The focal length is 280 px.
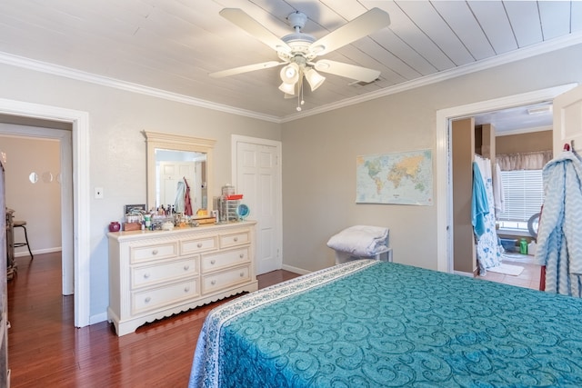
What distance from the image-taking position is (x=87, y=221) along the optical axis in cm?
275

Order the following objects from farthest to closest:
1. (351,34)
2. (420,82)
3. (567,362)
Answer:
(420,82) > (351,34) > (567,362)

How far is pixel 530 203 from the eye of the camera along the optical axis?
5.55 metres

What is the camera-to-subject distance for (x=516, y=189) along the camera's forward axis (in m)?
5.72

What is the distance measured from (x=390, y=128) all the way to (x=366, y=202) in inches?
35.6

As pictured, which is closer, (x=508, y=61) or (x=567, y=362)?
(x=567, y=362)

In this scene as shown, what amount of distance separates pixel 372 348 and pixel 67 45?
2.90 m

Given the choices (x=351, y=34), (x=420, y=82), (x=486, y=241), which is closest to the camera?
(x=351, y=34)

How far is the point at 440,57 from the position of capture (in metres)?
2.43

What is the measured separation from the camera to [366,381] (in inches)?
34.3

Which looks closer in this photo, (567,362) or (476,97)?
(567,362)

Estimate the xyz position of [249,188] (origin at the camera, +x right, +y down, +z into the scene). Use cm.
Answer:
(-61, -8, 414)

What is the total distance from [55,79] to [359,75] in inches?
107

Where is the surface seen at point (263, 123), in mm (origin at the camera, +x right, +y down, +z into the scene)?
(-423, -1081, 4281)

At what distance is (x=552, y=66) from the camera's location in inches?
87.4

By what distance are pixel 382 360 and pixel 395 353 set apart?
0.25 feet

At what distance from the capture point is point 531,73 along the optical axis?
2.31 m

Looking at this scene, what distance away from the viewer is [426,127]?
2926mm

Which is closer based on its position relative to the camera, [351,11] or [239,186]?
[351,11]

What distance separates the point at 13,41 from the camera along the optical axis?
2.11m

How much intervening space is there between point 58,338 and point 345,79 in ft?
11.9

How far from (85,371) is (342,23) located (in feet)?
10.2

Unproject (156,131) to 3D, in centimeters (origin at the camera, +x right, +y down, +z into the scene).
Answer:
(-153, -72, 320)
